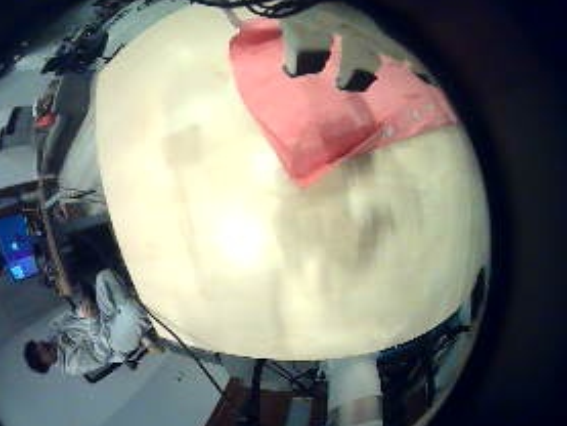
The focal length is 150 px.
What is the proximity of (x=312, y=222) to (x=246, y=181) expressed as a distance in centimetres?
8.1

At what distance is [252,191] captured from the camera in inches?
6.55

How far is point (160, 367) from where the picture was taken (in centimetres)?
71.4

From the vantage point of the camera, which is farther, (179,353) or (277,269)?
(179,353)

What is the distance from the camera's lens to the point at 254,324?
0.183 meters

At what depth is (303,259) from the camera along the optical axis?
0.172 metres

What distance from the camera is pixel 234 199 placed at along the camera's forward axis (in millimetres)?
167

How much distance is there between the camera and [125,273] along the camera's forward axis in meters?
0.920

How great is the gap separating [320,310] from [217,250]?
0.152 meters

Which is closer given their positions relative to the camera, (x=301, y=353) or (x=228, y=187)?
(x=228, y=187)

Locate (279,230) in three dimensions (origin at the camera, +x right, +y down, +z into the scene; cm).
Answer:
(-0.4, 1.8, 17.0)

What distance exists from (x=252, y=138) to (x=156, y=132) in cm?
14.2

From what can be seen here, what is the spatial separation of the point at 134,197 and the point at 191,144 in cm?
13.5

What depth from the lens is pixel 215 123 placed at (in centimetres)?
15.9

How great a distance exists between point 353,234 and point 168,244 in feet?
0.782

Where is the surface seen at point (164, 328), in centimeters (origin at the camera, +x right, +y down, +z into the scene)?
(-22.4, 23.9, 18.8)

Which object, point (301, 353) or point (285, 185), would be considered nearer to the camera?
point (285, 185)

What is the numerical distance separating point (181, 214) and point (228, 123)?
0.416 feet

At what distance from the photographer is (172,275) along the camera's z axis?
0.179m

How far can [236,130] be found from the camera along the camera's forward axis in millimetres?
160

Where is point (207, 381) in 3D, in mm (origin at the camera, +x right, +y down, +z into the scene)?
(-506, 1540, 742)
